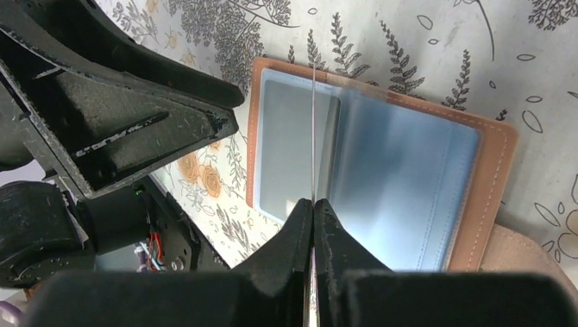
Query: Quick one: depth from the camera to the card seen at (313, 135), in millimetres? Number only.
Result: 200
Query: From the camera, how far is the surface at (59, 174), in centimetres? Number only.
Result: 19.9
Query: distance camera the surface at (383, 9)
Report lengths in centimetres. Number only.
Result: 16.8
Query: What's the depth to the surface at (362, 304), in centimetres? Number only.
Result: 3.1
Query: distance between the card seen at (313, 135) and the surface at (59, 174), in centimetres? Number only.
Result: 13.2
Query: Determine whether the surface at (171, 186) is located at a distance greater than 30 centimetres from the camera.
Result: Yep.
